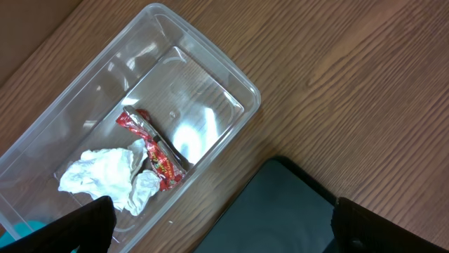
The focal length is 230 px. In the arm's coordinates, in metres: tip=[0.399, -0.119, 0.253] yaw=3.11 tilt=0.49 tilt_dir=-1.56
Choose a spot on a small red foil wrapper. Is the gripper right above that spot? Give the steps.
Small red foil wrapper: pixel (170, 173)
Going straight down, the gripper lands at: (226, 158)
Gap right in the image ~ -0.079 m
Gap up in the image ~ -0.020 m
Image right, in the arm's axes = (cos(yaw), sin(yaw)) = (cos(3.11), sin(3.11)) = (-1.000, 0.032)
Image up, in the arm's axes = (-sin(yaw), cos(yaw)) = (-0.032, -1.000)
Move = gap right * image right + gap up * image up = -0.079 * (-1.000, 0.032) + (-0.020) * (-0.032, -1.000) = (0.080, 0.017) m
Target = tip + move = (0.399, -0.119) + (0.080, 0.017) = (0.479, -0.102) m
Length of the move = sqrt(0.080**2 + 0.017**2) = 0.082 m
Lined up (within 0.02 m)? 0.082 >= 0.02, so no
